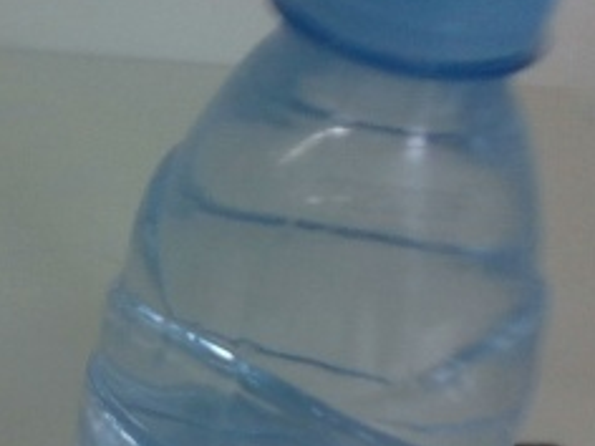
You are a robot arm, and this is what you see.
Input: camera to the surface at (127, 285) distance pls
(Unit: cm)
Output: 32.3 centimetres
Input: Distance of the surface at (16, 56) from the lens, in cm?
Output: 41.4 centimetres
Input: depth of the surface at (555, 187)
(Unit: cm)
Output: 41.8 centimetres
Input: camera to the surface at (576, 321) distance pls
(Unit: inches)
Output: 14.0 inches
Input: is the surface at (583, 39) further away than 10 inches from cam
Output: yes
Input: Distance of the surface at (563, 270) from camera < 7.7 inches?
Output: no
